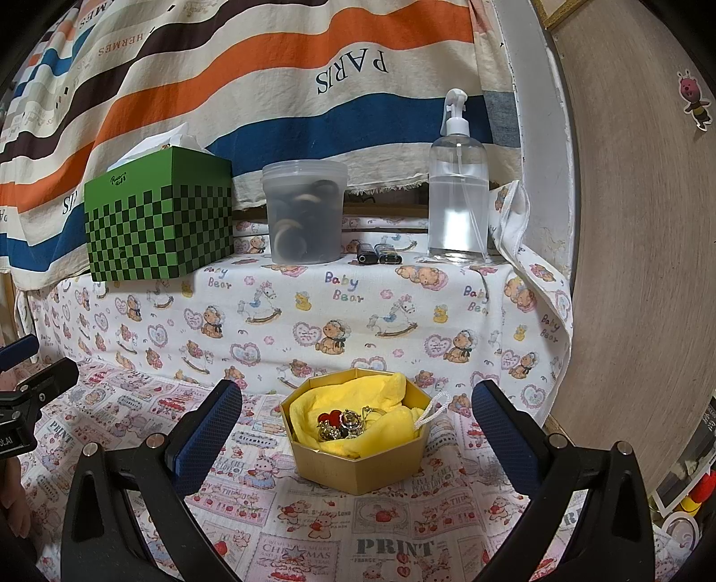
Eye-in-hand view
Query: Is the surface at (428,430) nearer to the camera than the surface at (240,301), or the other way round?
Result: the surface at (428,430)
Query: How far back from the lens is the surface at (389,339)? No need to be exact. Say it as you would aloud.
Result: eleven inches
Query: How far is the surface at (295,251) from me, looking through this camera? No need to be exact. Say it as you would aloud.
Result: eleven inches
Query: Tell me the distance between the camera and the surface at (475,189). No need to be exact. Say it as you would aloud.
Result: ten inches
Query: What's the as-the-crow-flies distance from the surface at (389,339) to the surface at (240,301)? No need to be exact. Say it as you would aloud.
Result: six inches
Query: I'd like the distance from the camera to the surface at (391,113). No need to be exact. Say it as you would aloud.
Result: ten inches
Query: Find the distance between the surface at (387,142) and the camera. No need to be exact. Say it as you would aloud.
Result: eleven inches
